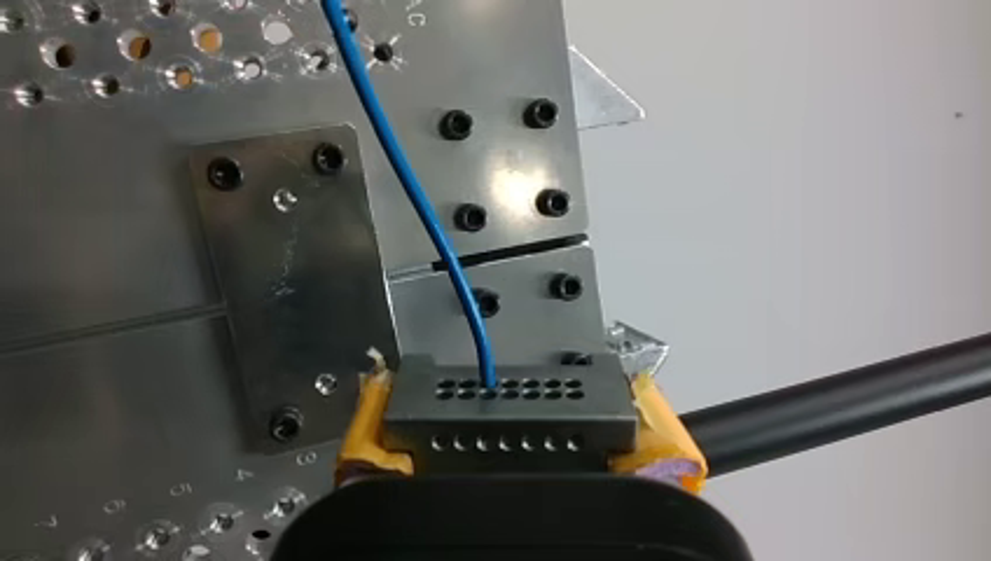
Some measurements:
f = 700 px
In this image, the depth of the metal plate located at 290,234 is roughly 218 mm.
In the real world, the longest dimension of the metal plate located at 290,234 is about 98 mm.
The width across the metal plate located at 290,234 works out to 48 mm.
